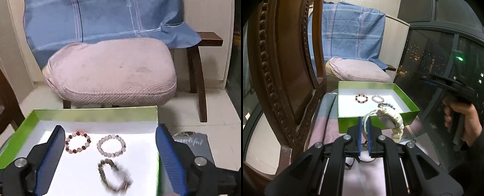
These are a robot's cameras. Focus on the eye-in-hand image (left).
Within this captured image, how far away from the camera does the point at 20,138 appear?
1.015 ft

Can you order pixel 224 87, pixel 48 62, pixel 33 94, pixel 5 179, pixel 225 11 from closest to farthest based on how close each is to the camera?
pixel 5 179
pixel 48 62
pixel 225 11
pixel 224 87
pixel 33 94

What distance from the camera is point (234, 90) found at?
98.2 cm

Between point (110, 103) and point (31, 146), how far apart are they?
0.679 feet

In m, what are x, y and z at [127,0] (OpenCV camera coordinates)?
(0.046, -0.532, 0.839)

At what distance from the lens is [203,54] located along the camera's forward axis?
39.08 inches

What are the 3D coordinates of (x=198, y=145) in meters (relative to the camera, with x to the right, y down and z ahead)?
(0.154, 0.095, 0.311)

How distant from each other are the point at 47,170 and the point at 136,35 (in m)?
0.892

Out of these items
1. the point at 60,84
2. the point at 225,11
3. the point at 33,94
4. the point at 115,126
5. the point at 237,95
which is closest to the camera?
the point at 115,126

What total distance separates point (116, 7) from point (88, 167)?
0.843m

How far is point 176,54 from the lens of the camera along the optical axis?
1037 mm

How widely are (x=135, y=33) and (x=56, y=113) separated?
68.9 centimetres

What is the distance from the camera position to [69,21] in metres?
0.896

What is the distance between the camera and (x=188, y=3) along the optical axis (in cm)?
81.8

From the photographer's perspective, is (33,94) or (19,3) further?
(33,94)

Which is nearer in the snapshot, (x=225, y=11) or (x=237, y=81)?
(x=225, y=11)

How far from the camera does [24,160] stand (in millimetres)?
72

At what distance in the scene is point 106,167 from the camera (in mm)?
301

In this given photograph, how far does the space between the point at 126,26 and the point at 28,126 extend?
0.759 metres

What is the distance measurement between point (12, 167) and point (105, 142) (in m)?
0.285

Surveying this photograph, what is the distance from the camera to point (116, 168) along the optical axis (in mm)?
295

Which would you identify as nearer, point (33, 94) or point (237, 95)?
point (237, 95)

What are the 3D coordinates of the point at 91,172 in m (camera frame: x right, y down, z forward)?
(-0.052, 0.138, 0.294)
